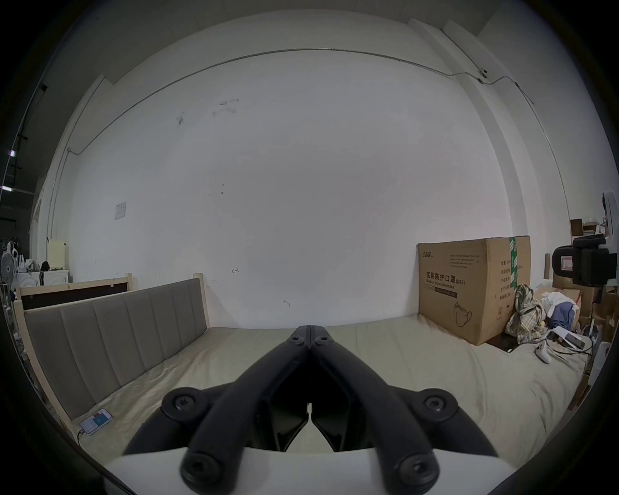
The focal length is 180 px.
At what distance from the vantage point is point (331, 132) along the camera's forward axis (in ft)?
3.797

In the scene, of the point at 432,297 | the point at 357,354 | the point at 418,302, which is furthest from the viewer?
the point at 418,302

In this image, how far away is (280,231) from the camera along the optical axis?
3.757ft

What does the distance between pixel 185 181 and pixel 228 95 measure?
919mm

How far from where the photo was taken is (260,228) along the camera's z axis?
114.7 centimetres

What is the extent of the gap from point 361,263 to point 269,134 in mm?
1134

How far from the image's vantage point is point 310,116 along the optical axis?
1.164m

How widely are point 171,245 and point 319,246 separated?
1.135m

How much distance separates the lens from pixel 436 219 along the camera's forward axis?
1129mm

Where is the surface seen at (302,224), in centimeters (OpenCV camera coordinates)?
(-4.4, -14.8, 114.4)

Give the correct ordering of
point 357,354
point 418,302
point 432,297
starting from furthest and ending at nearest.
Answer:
point 418,302, point 432,297, point 357,354

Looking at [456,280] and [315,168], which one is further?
[315,168]

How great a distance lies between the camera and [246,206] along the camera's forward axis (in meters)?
1.152

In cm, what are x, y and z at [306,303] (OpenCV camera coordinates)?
(-2.2, 35.2, 113.1)

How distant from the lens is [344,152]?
3.779ft

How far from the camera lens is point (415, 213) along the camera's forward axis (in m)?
1.134

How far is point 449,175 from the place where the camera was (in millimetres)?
1131

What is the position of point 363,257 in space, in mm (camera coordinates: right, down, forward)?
(340, 63, 1135)

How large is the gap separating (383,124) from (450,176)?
692mm

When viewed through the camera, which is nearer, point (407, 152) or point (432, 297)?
point (432, 297)

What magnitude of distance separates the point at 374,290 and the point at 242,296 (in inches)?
34.45

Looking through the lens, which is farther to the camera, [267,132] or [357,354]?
[267,132]

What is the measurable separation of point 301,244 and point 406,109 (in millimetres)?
1493
